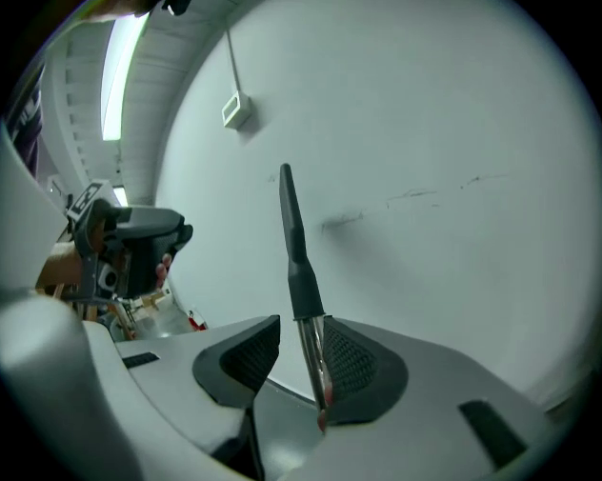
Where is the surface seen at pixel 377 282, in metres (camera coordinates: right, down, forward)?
(0.155, 0.084, 0.263)

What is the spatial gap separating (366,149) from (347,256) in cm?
21.1

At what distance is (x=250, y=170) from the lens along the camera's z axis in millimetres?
380

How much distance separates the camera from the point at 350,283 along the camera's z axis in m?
0.30

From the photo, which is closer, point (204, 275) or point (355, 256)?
point (355, 256)

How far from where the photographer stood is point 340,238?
28.8 cm

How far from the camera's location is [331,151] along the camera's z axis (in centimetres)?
25.5

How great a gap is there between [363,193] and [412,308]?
0.25 m

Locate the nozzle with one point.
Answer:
(292, 235)

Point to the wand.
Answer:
(316,364)

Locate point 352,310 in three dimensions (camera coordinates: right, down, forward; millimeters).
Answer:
(121, 163, 305)

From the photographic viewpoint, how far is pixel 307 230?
0.33m

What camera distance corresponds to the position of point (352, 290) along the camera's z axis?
29.7 centimetres

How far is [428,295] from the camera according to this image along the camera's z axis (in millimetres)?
211

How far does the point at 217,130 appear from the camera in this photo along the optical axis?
42.8cm

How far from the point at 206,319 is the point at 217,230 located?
951 millimetres

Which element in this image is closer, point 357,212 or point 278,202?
point 357,212

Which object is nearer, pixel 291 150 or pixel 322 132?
pixel 322 132

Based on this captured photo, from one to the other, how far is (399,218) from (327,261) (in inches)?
6.73
